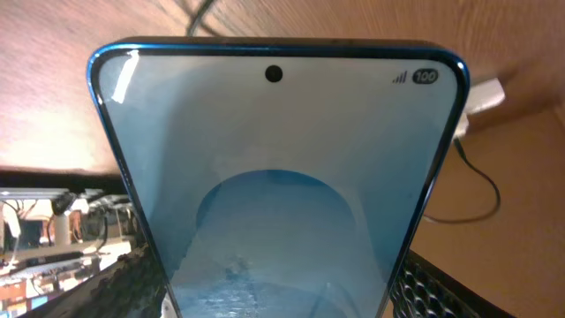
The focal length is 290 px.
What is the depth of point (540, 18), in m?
0.277
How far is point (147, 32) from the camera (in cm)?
18.3
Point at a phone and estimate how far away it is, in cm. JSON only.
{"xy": [279, 136], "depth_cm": 6.4}
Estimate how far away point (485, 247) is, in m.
0.702
